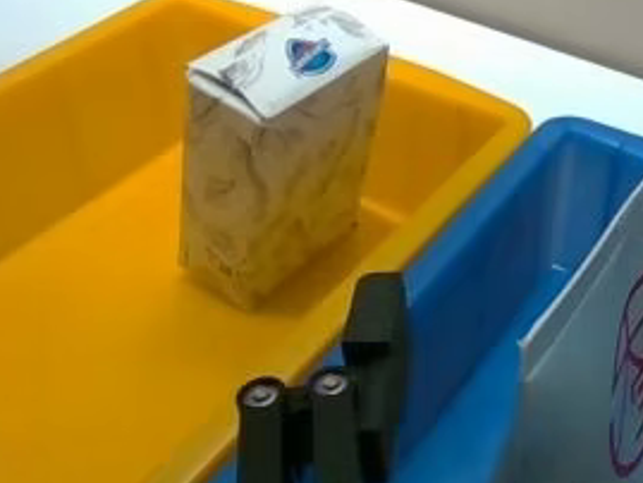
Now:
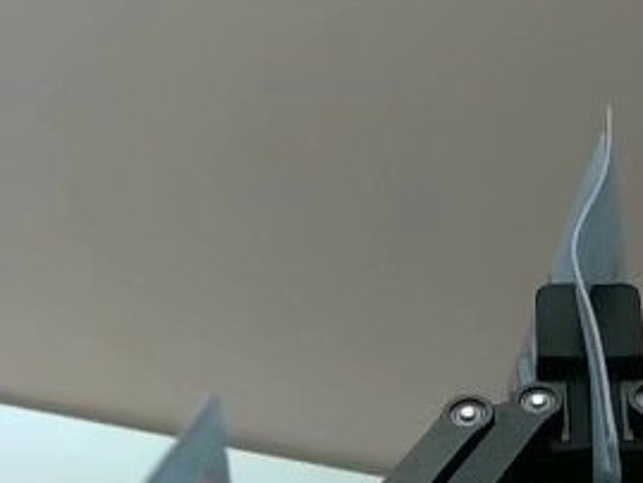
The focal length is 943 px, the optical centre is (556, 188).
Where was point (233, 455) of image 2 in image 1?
out of view
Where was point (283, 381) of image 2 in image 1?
out of view
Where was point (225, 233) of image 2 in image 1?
out of view
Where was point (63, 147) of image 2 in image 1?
out of view
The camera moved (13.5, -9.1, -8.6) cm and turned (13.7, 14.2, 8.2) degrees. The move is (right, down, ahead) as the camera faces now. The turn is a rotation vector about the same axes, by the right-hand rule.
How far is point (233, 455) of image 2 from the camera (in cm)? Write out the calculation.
In image 1: out of view, so can't triangulate
Estimated depth ≈ 58.7 cm
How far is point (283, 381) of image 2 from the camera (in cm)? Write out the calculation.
In image 1: out of view, so can't triangulate
Estimated depth ≈ 55.9 cm
